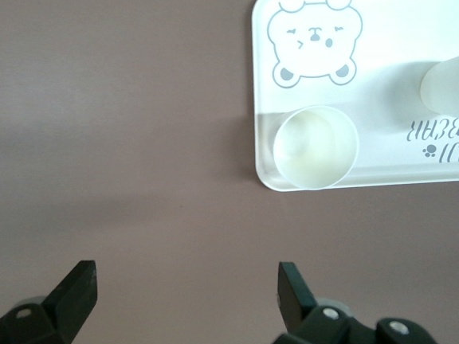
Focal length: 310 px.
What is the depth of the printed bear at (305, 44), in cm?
34.1
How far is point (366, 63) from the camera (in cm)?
33.8
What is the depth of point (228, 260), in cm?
38.5
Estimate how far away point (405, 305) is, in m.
0.399
